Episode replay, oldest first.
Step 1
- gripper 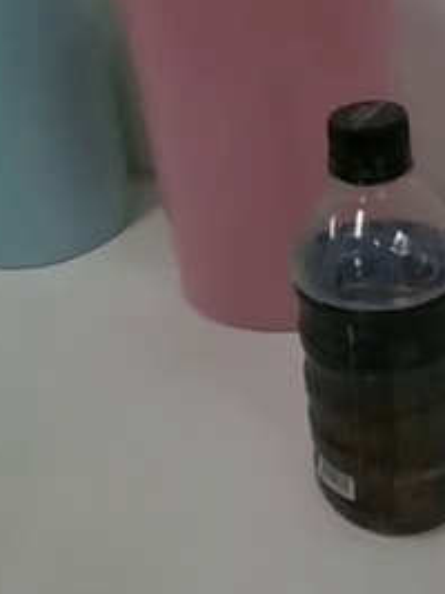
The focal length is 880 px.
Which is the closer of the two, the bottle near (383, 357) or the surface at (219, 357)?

The bottle near (383, 357)

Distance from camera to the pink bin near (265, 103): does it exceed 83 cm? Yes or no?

No

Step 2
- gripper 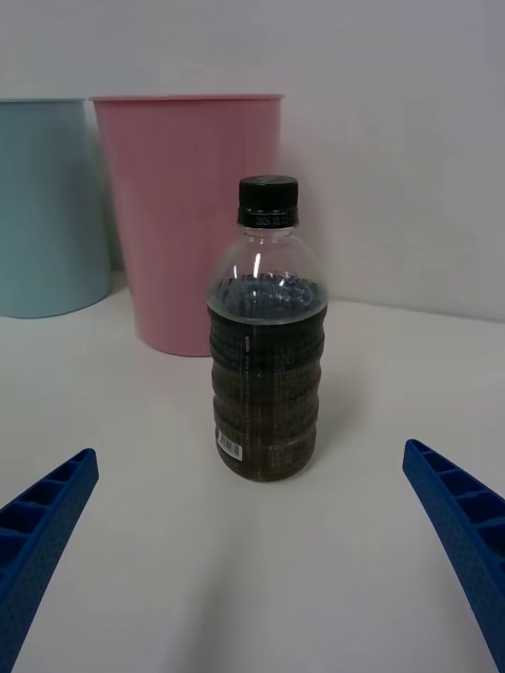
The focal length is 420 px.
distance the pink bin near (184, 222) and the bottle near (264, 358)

17.2 cm

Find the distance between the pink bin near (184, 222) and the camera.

34.0 cm

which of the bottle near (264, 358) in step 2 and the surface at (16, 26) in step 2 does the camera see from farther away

The surface at (16, 26) in step 2

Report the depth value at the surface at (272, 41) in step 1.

43.9 cm

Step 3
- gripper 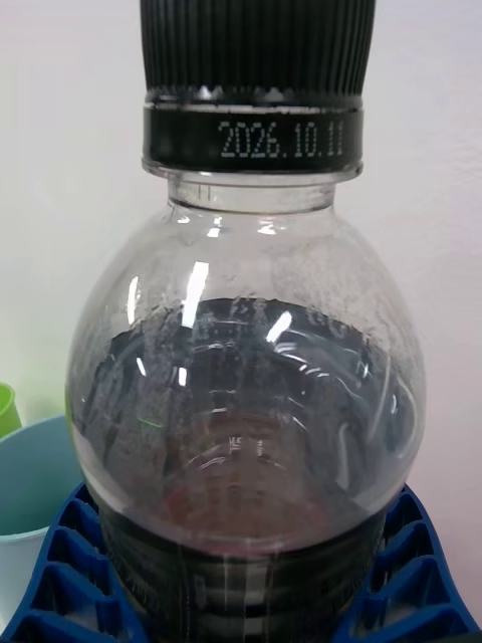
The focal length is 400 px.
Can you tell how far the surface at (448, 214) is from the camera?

23.3 cm

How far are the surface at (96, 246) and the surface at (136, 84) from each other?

14.1 cm

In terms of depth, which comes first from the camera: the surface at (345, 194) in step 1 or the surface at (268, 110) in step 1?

The surface at (345, 194) in step 1

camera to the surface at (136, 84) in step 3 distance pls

29.1 cm

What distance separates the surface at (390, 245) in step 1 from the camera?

33.7 cm

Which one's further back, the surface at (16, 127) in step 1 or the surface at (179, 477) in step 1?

The surface at (16, 127) in step 1

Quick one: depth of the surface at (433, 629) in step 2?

19.5 cm

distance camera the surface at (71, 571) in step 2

22.1 cm

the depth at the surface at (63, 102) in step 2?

41.2 cm

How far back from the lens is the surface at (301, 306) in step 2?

21.5 cm

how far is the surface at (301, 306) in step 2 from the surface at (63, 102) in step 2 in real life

36.6 cm

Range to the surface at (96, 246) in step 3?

36.5 cm

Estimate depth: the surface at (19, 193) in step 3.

39.9 cm

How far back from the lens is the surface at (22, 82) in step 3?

34.7 cm

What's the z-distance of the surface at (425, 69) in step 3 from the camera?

21.7 cm

